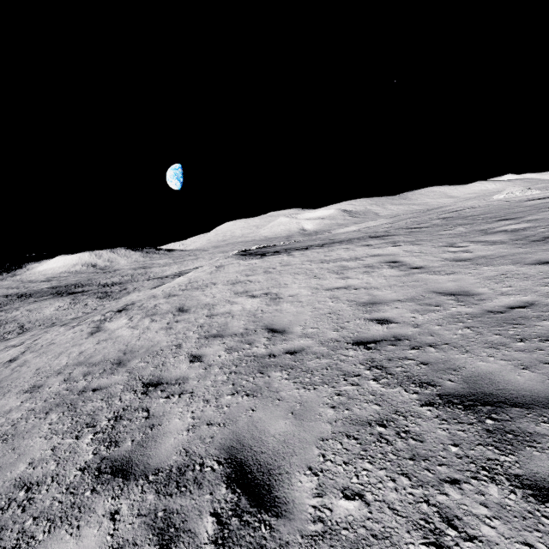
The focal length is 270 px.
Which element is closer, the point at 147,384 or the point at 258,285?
the point at 147,384

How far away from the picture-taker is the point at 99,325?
1355cm

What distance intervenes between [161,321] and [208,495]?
8633 millimetres

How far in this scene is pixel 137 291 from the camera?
53219 mm

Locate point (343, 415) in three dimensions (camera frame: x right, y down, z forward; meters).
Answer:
(0.78, 1.59, 3.09)

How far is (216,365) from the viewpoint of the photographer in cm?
551

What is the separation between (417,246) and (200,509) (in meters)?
11.6

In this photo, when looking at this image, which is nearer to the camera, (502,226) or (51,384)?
(51,384)

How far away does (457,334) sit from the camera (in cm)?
439

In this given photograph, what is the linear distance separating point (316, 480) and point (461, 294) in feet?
17.9

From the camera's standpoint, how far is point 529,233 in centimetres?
936

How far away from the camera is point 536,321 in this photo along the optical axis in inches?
167

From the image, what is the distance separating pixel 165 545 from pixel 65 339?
1292 centimetres

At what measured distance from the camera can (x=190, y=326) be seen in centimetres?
876

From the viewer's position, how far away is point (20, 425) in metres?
4.88

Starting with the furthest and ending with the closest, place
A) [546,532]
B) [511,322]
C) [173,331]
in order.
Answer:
[173,331] → [511,322] → [546,532]

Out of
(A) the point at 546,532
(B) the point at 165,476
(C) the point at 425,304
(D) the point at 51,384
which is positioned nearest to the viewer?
(A) the point at 546,532

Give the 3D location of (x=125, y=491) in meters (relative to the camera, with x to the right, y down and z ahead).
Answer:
(-1.53, 2.24, 2.83)

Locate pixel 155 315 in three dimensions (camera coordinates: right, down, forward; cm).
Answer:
(-498, 171, 1151)

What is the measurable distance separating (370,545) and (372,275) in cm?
813

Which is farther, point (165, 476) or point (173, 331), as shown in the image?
point (173, 331)

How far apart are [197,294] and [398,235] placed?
11.1 m

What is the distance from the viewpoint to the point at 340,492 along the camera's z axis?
2193 mm
